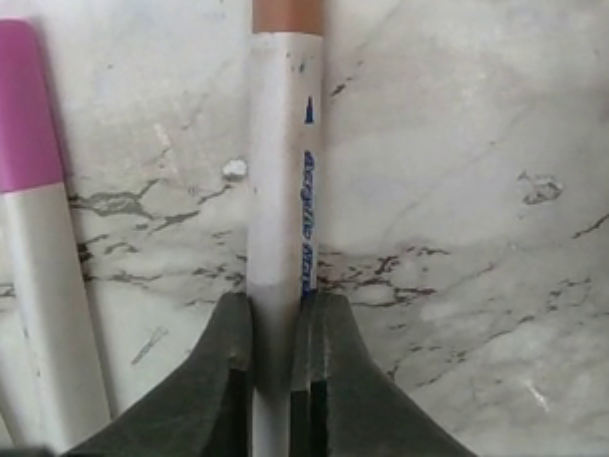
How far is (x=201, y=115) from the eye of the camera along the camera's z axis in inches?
5.85

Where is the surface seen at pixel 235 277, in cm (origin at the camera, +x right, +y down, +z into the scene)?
(-1.3, 0.9, 15.4)

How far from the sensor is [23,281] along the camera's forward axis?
0.477ft

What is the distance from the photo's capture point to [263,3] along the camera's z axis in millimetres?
136

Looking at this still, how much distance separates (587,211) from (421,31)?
0.151 ft

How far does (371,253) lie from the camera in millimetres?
151

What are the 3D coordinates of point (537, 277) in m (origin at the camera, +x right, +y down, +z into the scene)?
(0.045, 0.009, 0.150)

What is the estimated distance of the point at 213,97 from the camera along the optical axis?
5.82 inches

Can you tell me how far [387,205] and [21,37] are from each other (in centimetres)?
7.3

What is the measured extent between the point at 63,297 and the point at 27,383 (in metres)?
0.024

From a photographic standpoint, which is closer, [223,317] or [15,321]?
[223,317]

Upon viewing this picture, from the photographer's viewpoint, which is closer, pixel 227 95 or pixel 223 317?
pixel 223 317

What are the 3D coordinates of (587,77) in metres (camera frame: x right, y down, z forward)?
(0.052, -0.028, 0.142)

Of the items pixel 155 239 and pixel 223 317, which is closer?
pixel 223 317

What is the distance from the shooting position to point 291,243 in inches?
5.48

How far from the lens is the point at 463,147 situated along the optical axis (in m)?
0.146

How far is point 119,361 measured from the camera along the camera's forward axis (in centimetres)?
15.8

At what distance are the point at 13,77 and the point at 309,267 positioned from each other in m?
0.063

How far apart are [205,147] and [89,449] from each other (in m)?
0.079

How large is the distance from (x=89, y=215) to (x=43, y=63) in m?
0.030

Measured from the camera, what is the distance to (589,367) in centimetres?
15.2
